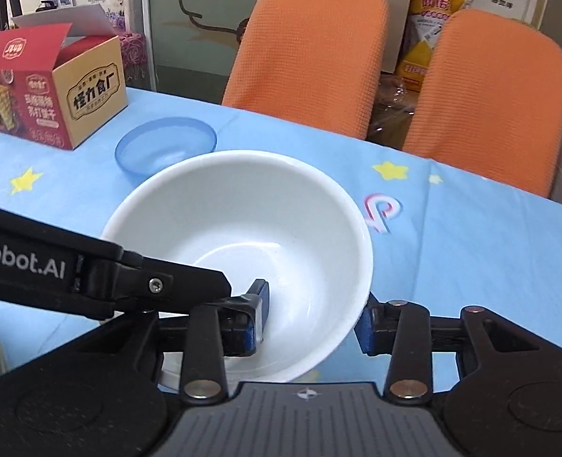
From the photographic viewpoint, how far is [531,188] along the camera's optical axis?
675mm

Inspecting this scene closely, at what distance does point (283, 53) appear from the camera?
0.76 meters

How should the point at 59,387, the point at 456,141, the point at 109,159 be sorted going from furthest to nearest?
the point at 456,141 → the point at 109,159 → the point at 59,387

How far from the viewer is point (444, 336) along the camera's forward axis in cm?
8.0

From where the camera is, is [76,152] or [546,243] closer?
[546,243]

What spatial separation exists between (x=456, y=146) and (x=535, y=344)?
76.6cm

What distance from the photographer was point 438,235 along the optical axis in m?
0.30

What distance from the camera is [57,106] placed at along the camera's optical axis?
32.4 cm

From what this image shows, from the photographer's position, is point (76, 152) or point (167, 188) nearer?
point (167, 188)

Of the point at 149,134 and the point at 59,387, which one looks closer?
the point at 59,387

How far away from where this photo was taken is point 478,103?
656mm

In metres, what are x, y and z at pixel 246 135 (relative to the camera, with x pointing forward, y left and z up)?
(0.395, 0.040, 0.106)

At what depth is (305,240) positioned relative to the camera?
5.90 inches

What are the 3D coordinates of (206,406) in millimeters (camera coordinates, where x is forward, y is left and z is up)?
(56, 14, -32)

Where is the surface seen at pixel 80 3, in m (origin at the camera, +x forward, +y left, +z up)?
(1.446, 1.176, 1.224)

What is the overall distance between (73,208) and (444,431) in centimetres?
35.0

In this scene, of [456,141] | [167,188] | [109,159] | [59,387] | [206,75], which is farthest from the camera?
[206,75]

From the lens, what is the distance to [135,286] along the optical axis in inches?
3.52

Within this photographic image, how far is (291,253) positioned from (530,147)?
76.8cm

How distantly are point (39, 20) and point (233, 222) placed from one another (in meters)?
0.44

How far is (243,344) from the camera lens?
0.10 metres

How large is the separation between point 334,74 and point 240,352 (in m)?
0.73

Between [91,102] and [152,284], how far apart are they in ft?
1.25
